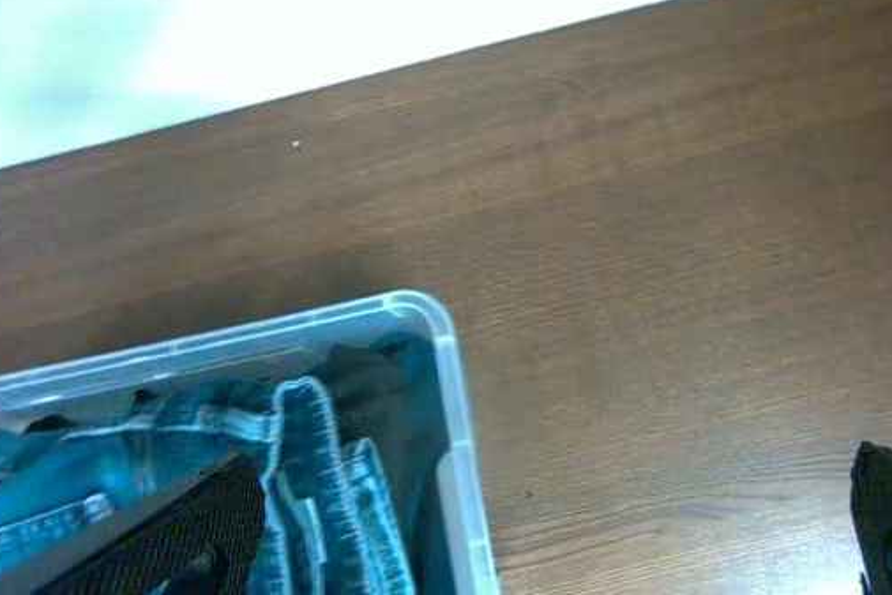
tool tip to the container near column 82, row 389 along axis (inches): 8.1
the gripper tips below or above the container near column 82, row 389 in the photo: below
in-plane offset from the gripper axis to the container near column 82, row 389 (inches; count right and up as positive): -10.7, -5.2
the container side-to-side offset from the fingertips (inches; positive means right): -10.7
